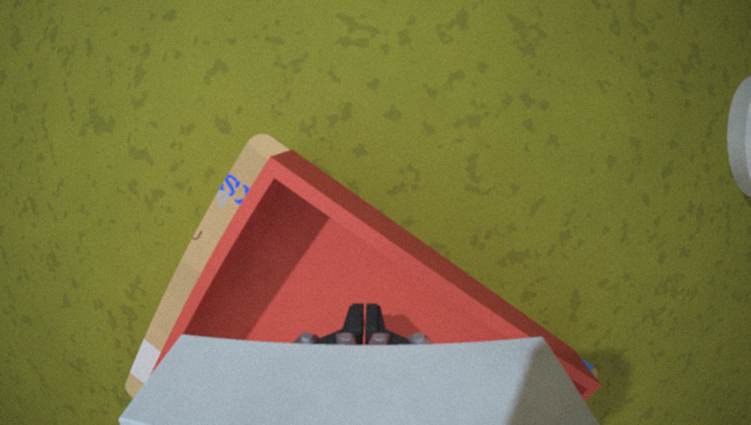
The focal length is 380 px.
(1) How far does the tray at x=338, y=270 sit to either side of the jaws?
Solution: 0.014 m left
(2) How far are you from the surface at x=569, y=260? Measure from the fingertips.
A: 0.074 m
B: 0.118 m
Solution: B
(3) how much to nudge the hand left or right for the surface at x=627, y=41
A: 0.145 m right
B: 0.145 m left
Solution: A
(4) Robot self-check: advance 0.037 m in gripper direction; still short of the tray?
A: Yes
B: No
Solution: B
